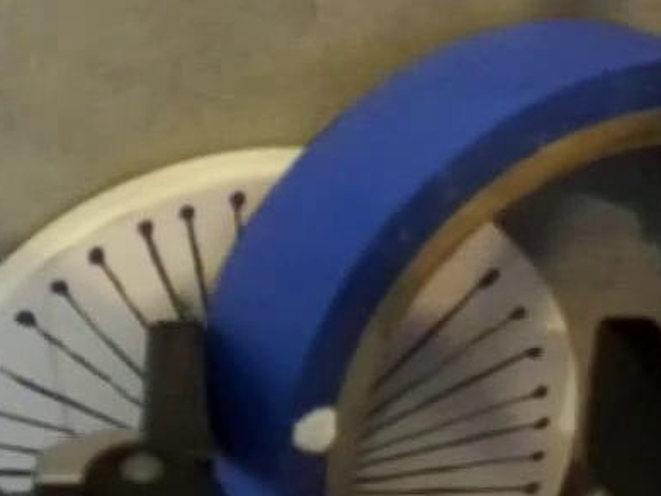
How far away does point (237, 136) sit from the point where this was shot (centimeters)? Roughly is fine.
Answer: around 17 cm
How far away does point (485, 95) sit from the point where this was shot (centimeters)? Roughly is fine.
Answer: around 15 cm
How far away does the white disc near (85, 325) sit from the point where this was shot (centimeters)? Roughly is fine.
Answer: around 17 cm
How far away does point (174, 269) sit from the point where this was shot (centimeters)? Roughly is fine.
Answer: around 17 cm
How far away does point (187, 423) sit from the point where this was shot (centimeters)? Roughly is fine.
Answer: around 13 cm
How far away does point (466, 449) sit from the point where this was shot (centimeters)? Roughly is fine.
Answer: around 19 cm
